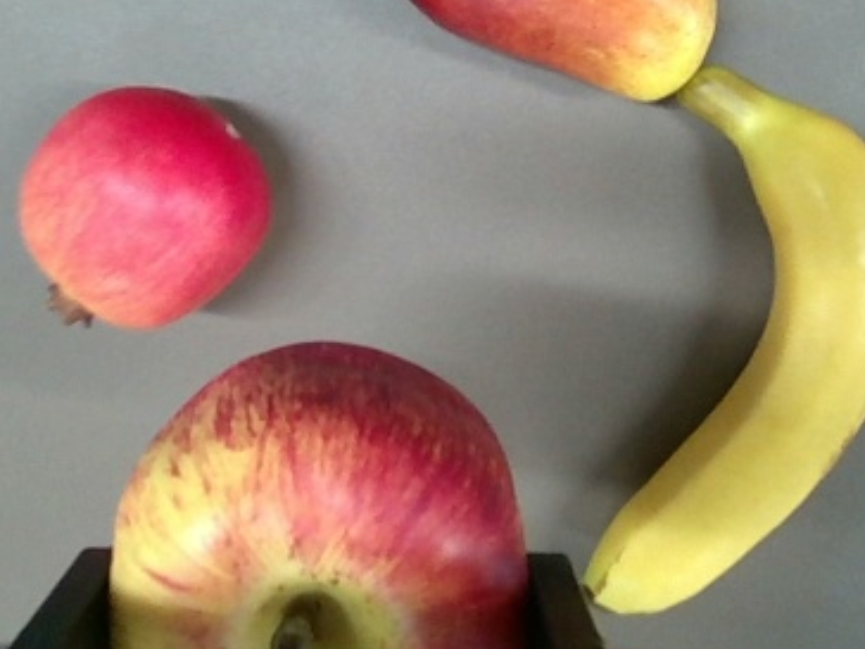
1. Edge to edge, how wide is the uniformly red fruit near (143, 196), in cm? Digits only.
7.8
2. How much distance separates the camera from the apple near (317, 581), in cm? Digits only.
13.3
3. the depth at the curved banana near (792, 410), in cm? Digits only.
29.1
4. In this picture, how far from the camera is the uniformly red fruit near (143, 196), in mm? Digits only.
276
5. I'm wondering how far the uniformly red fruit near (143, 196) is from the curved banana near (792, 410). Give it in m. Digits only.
0.212
